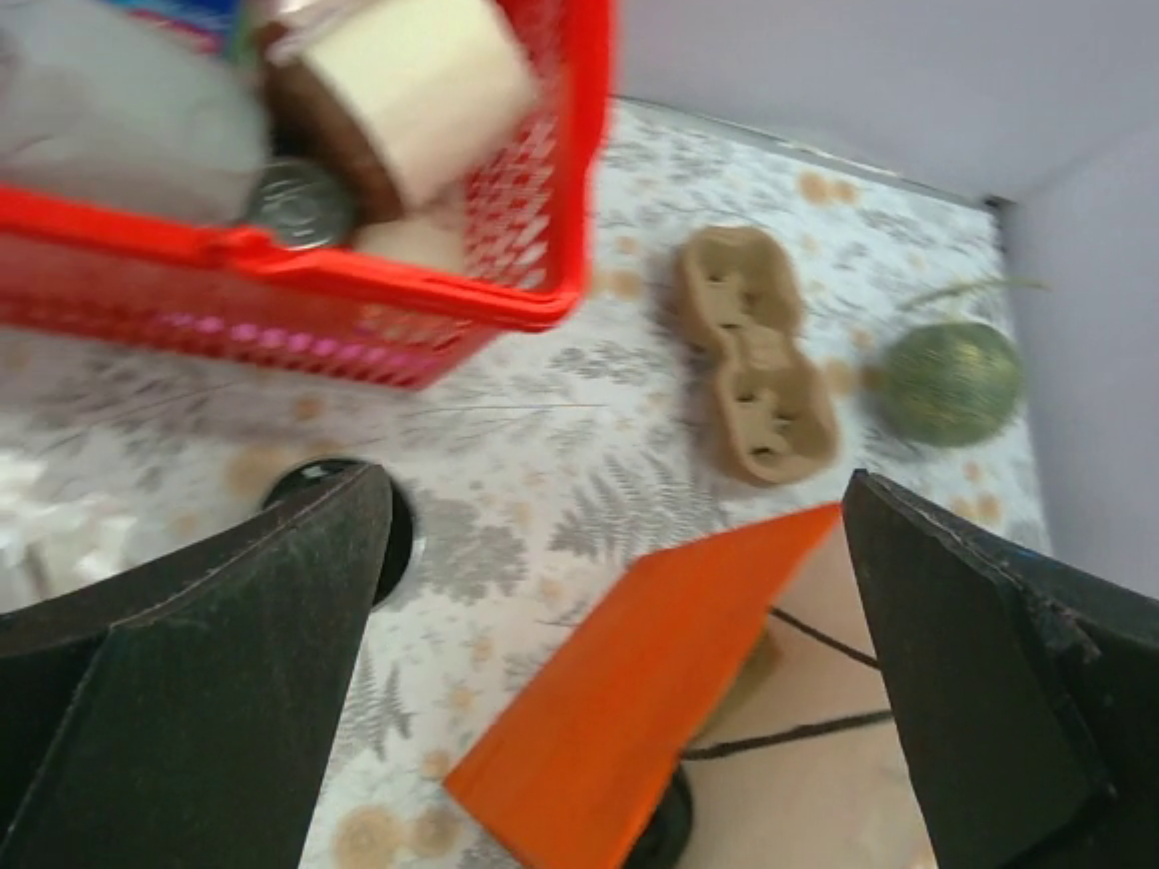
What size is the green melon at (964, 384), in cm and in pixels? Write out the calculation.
Actual span ≈ 11.2 cm
Endpoints: (883, 384), (1021, 384)
Span in pixels = 1021 - 883 = 138 px
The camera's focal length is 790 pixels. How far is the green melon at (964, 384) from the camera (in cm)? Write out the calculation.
Distance from the camera = focal length · actual span / span in pixels = 790 · 11.2 / 138 = 64.1 cm
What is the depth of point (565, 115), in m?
0.413
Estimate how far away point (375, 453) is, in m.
0.545
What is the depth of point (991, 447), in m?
0.791
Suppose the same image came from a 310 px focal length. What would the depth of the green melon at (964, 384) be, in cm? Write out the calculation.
Distance from the camera = focal length · actual span / span in pixels = 310 · 11.2 / 138 = 25.2 cm
